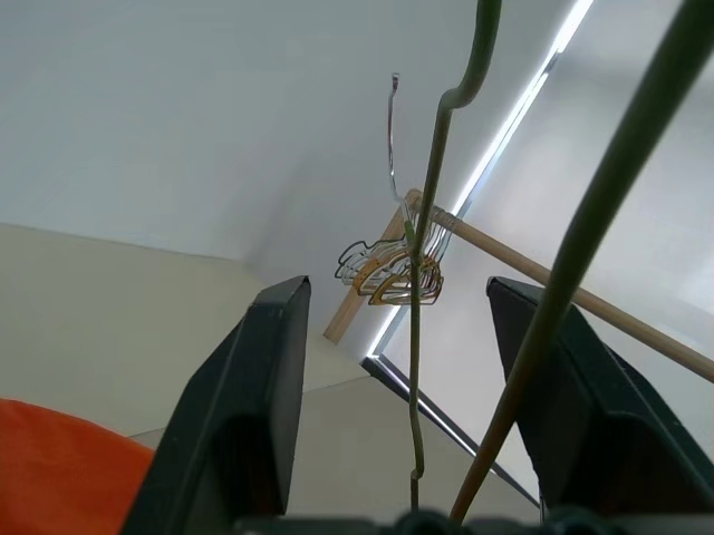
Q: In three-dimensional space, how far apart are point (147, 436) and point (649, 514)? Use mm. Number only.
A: 406
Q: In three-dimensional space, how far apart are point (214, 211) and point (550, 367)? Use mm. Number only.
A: 843
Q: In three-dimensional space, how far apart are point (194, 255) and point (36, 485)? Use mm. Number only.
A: 641
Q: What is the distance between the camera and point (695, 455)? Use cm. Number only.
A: 6.1
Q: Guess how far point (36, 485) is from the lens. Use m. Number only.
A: 0.277
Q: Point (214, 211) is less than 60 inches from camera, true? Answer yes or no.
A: yes
